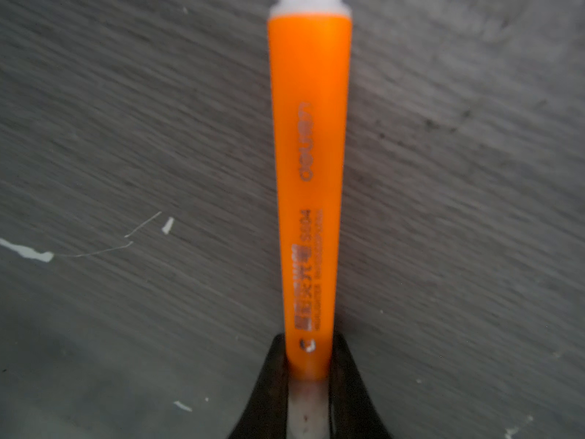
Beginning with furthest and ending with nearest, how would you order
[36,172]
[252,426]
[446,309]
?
[36,172] → [446,309] → [252,426]

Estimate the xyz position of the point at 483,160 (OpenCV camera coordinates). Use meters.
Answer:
(0.048, -0.014, 0.058)

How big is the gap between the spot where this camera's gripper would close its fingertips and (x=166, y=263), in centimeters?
6.6

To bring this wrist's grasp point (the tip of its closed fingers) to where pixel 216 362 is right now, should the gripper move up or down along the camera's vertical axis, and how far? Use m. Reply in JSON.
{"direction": "down", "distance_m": 0.018}

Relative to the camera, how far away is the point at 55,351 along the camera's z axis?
6.65 inches

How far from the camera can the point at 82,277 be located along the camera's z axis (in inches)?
5.03

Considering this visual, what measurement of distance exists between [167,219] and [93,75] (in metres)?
0.048

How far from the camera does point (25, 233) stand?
126 millimetres

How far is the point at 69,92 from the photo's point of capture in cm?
8.6

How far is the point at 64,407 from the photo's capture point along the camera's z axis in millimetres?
204

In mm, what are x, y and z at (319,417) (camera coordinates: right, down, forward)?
(9, 60, 81)

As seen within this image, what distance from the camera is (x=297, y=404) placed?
0.081 metres

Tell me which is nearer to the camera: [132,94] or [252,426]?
[252,426]

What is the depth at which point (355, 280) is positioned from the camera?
0.275 feet

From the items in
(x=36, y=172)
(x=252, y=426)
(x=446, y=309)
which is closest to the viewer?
(x=252, y=426)

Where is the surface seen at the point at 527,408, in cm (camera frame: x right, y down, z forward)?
(8.4, 6.4, 8.5)

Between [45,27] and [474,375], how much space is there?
0.178 m

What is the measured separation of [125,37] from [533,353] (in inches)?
6.11

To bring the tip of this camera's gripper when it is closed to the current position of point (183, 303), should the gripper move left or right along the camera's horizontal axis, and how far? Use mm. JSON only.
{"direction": "left", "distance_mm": 54}

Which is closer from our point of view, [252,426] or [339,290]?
[252,426]

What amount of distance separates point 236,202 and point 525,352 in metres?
0.105

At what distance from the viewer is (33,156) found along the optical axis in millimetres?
103

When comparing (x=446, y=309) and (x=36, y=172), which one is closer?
(x=446, y=309)

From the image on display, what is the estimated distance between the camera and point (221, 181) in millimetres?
83

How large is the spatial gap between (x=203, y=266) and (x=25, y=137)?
3.22 inches

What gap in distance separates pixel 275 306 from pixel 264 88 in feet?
0.242

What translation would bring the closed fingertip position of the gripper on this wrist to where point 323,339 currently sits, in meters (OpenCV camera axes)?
(0.004, -0.014, -0.023)
